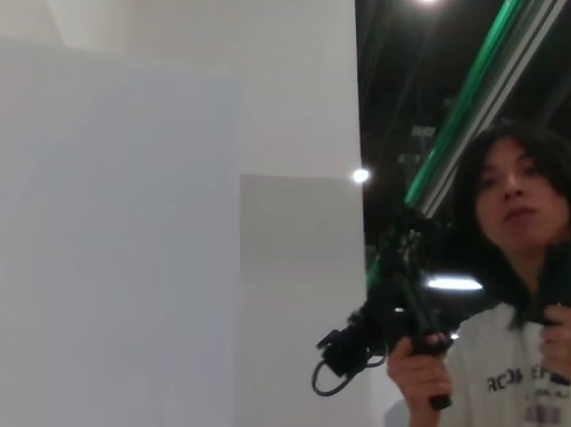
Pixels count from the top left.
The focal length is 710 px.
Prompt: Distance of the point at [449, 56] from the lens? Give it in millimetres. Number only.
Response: 3855

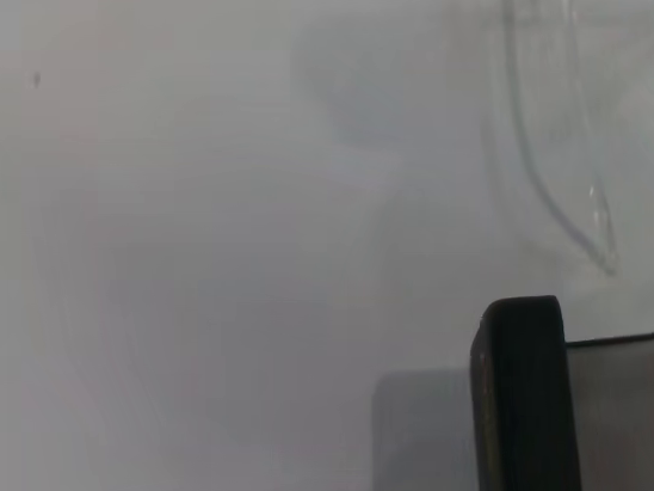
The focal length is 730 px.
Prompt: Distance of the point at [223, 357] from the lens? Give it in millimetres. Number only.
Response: 273

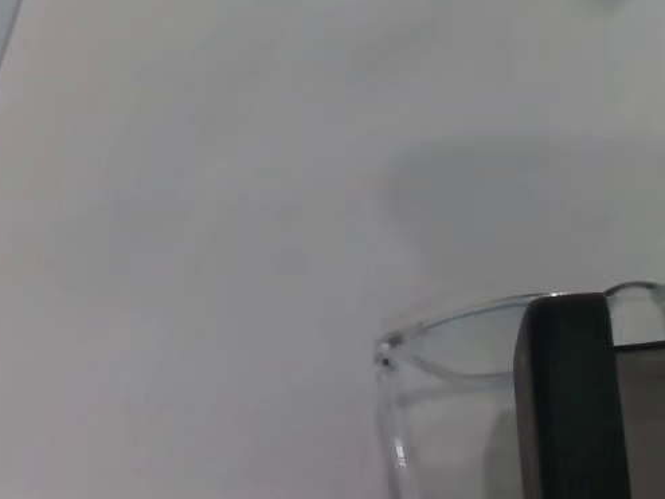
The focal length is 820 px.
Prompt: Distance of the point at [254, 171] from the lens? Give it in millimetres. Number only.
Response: 345

